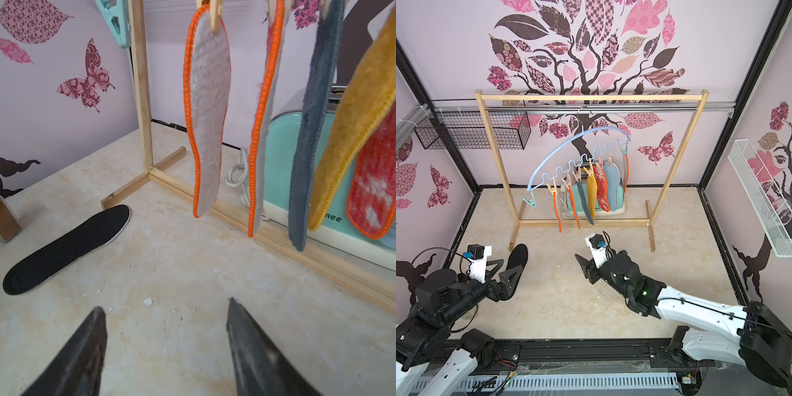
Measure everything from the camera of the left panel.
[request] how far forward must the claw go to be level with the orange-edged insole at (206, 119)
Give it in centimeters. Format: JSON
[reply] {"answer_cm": 14.3}
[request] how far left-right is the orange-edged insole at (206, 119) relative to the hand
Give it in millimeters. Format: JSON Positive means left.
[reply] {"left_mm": -34}
